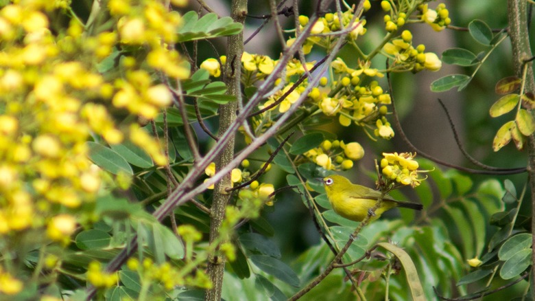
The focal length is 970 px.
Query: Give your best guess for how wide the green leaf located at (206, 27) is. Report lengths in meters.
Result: 0.027 metres
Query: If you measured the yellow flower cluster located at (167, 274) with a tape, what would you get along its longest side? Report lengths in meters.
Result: 0.076 metres
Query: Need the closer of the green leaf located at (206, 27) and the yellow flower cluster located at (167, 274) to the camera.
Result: the yellow flower cluster
